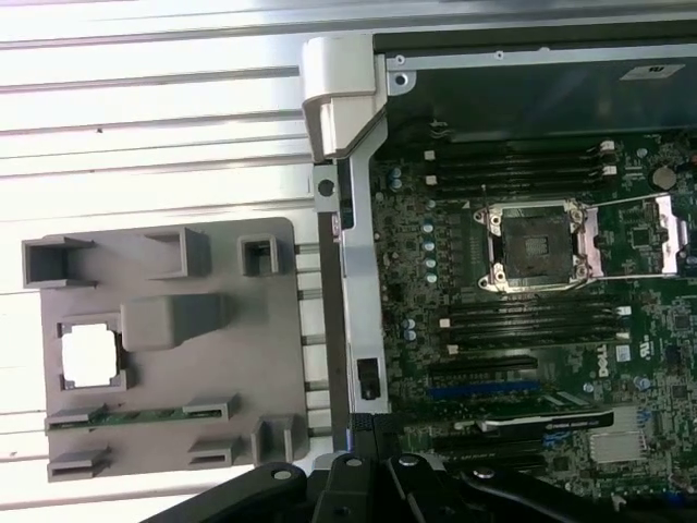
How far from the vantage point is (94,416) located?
34.5 cm

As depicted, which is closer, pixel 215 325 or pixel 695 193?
pixel 215 325

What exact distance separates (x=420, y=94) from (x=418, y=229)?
131mm

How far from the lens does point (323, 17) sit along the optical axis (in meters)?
0.383

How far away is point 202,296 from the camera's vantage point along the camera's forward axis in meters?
0.312

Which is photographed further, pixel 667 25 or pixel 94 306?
pixel 94 306

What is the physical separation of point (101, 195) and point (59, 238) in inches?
2.25

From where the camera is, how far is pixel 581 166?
0.364 metres

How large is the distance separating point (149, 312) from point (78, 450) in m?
0.220

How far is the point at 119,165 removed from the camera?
1.232 ft

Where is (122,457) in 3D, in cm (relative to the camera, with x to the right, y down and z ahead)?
(-18.9, 15.9, 36.0)

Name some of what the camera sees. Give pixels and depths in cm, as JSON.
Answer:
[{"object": "green memory stick", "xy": [136, 416], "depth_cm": 35.0}]

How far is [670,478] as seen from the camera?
0.359 m

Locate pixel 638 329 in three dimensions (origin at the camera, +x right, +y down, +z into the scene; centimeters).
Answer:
(24.8, 5.2, 36.3)

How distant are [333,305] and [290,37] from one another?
0.241 m

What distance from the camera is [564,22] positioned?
0.392m

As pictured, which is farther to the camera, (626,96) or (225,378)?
(225,378)

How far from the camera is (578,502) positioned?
97 millimetres
